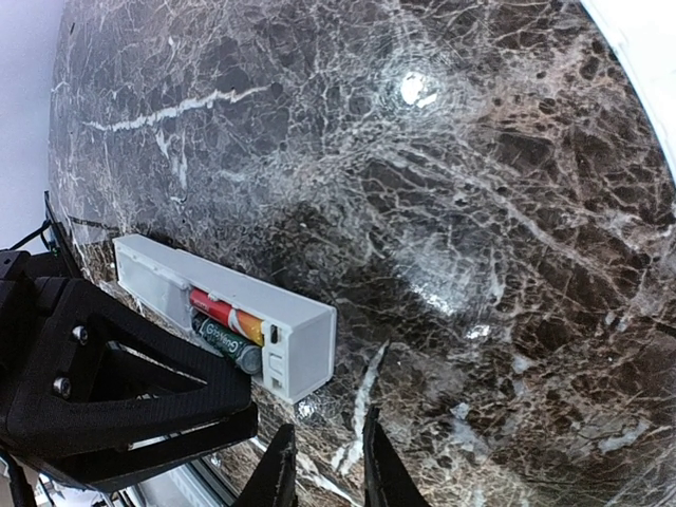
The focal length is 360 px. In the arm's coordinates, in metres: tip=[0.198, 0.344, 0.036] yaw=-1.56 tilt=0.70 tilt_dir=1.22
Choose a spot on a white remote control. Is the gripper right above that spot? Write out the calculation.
White remote control: at (276, 318)
Going straight down, the gripper lands at: (378, 397)
Error right in the picture ~ -0.024 m
Error up in the picture ~ 0.030 m
Picture right, in the arm's axes = (cos(yaw), sin(yaw)) = (cos(-1.56), sin(-1.56)) = (0.011, -1.000)
Picture up, in the arm's axes = (-sin(yaw), cos(yaw)) = (1.000, 0.011)
Move = error right * picture right + error up * picture up = -0.024 * (0.011, -1.000) + 0.030 * (1.000, 0.011) = (0.030, 0.024) m
New position = tip + move = (0.198, 0.344) + (0.030, 0.024) = (0.228, 0.368) m
Length of the move = sqrt(0.030**2 + 0.024**2) = 0.038 m
Lined up (within 0.02 m)? 0.038 >= 0.02, so no
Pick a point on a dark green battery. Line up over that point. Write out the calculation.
Dark green battery: at (224, 342)
Going straight down, the gripper lands at: (378, 397)
Error right in the picture ~ -0.048 m
Error up in the picture ~ 0.016 m
Picture right, in the arm's axes = (cos(yaw), sin(yaw)) = (cos(-1.56), sin(-1.56)) = (0.011, -1.000)
Picture up, in the arm's axes = (-sin(yaw), cos(yaw)) = (1.000, 0.011)
Move = error right * picture right + error up * picture up = -0.048 * (0.011, -1.000) + 0.016 * (1.000, 0.011) = (0.015, 0.048) m
New position = tip + move = (0.198, 0.344) + (0.015, 0.048) = (0.213, 0.392) m
Length of the move = sqrt(0.015**2 + 0.048**2) = 0.050 m
Lined up to begin with (within 0.02 m)? 0.050 >= 0.02, so no
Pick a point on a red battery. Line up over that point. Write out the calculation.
Red battery: at (217, 308)
Going straight down, the gripper lands at: (378, 397)
Error right in the picture ~ -0.053 m
Error up in the picture ~ 0.027 m
Picture right, in the arm's axes = (cos(yaw), sin(yaw)) = (cos(-1.56), sin(-1.56)) = (0.011, -1.000)
Picture up, in the arm's axes = (-sin(yaw), cos(yaw)) = (1.000, 0.011)
Move = error right * picture right + error up * picture up = -0.053 * (0.011, -1.000) + 0.027 * (1.000, 0.011) = (0.026, 0.053) m
New position = tip + move = (0.198, 0.344) + (0.026, 0.053) = (0.224, 0.397) m
Length of the move = sqrt(0.026**2 + 0.053**2) = 0.059 m
Lined up to begin with (within 0.02 m)? 0.059 >= 0.02, so no
